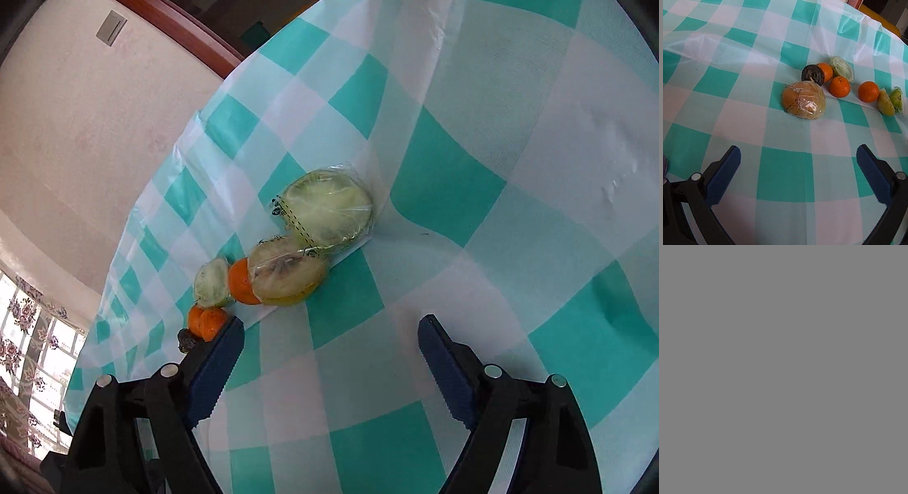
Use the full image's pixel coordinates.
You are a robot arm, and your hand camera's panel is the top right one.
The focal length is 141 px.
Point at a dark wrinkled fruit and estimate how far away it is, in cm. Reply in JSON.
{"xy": [812, 74], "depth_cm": 22.0}
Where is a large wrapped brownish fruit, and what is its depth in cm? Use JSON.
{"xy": [803, 100], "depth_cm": 17.5}
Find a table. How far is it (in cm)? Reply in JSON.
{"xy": [777, 176], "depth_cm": 12.6}
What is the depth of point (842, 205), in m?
0.120
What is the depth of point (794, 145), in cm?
15.7
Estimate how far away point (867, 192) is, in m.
0.138
